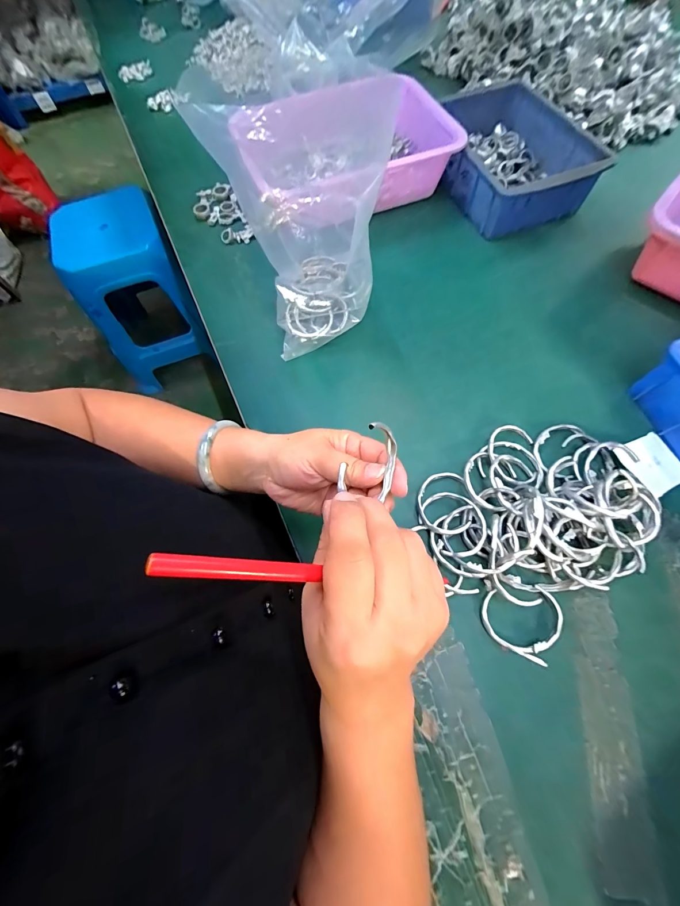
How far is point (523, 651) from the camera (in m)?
0.297
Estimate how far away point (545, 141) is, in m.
0.479
